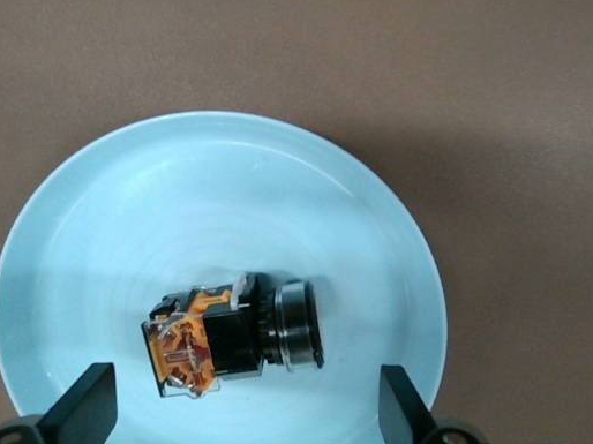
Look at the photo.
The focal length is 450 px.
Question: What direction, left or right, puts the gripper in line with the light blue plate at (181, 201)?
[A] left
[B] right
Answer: A

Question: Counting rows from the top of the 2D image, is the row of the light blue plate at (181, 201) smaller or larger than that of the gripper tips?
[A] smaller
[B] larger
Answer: A

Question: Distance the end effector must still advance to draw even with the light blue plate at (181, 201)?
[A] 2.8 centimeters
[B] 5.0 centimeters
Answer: A

